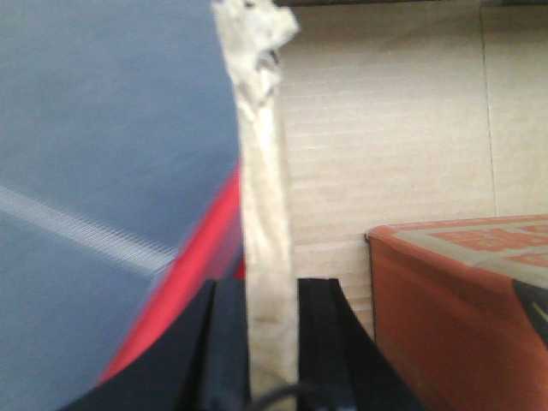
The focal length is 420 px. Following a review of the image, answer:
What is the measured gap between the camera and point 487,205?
0.862 feet

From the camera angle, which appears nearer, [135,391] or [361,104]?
[135,391]

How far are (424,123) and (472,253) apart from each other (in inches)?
5.10

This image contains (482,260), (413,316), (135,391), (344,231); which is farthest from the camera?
(344,231)

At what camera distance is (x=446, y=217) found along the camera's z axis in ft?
0.854

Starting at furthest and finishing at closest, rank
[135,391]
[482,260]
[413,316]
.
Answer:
1. [413,316]
2. [482,260]
3. [135,391]

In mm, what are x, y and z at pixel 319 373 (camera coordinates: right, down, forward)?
(9, 31, 72)

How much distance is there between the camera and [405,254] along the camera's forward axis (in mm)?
196

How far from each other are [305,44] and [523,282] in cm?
18.9

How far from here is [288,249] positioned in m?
0.079

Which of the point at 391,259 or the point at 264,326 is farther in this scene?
the point at 391,259

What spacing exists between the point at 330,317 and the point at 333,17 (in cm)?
22.0

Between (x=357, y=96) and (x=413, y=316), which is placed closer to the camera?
(x=413, y=316)

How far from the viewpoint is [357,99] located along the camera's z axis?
26.2cm

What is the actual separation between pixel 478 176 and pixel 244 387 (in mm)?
239

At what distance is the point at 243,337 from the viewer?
0.273 ft

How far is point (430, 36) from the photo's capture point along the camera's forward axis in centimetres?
26.5

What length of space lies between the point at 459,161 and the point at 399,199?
0.146 feet

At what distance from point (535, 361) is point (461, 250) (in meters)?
0.051

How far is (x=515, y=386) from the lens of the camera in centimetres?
12.7

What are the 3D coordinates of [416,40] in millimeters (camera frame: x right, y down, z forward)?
(94, -91, 264)

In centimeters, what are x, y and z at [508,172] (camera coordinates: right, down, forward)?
(15.2, -0.9, 26.7)

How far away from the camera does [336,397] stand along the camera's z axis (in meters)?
0.067
